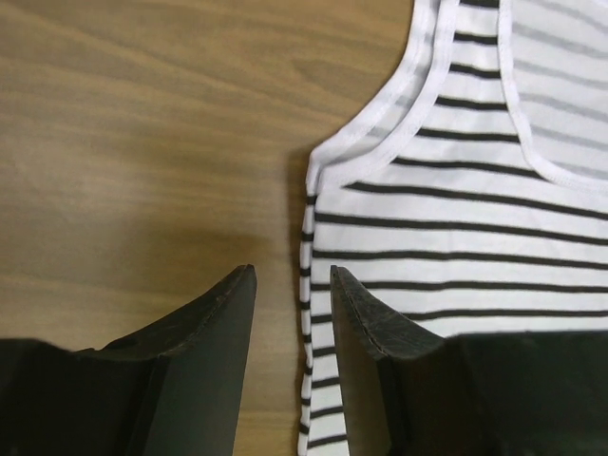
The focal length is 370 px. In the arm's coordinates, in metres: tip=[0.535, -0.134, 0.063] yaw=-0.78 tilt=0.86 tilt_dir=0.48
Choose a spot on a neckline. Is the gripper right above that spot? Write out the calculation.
Neckline: at (549, 170)
Spot straight below the gripper: (268, 259)
Error right in the image ≈ 0.184 m
Error up in the image ≈ 0.047 m
Image right, in the arm's axes = (cos(yaw), sin(yaw)) = (cos(-0.78), sin(-0.78)) = (0.711, -0.703)
Image up, in the arm's axes = (-sin(yaw), cos(yaw)) = (0.703, 0.711)
Move = error right × image right + error up × image up = 0.184 × (0.711, -0.703) + 0.047 × (0.703, 0.711) = (0.164, -0.096) m
New position = tip + move = (0.535, -0.134) + (0.164, -0.096) = (0.699, -0.230) m
Distance to move = √(0.164² + (-0.096)²) = 0.190 m
Lined up (within 0.02 m)? 0.190 ≥ 0.02, so no
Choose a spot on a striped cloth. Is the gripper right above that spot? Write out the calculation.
Striped cloth: at (459, 195)
Spot straight below the gripper: (268, 259)
Error right in the image ≈ 0.114 m
Error up in the image ≈ 0.031 m
Image right, in the arm's axes = (cos(yaw), sin(yaw)) = (cos(-0.78), sin(-0.78)) = (0.711, -0.703)
Image up, in the arm's axes = (-sin(yaw), cos(yaw)) = (0.703, 0.711)
Move = error right × image right + error up × image up = 0.114 × (0.711, -0.703) + 0.031 × (0.703, 0.711) = (0.103, -0.058) m
New position = tip + move = (0.535, -0.134) + (0.103, -0.058) = (0.638, -0.192) m
Distance to move = √(0.103² + (-0.058)²) = 0.118 m
Lined up (within 0.02 m)? 0.118 ≥ 0.02, so no
